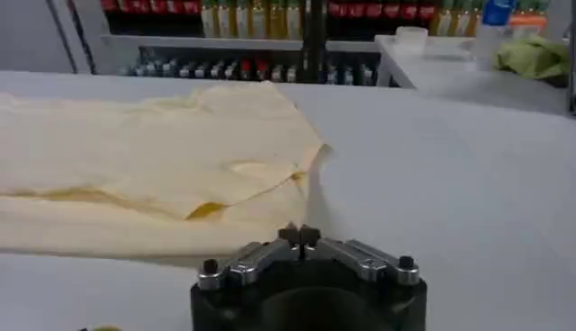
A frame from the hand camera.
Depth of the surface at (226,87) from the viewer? 0.573 m
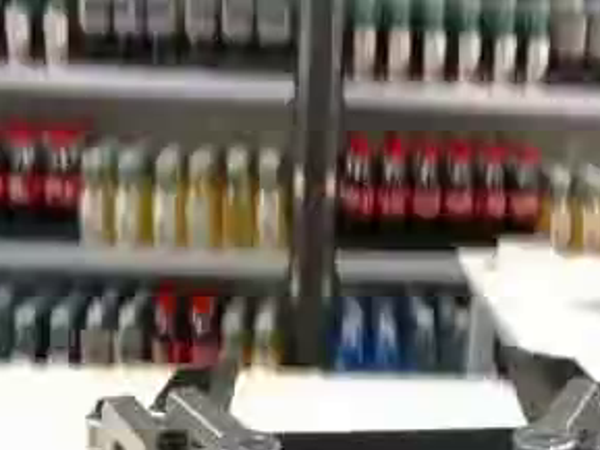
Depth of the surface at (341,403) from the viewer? 0.646 m
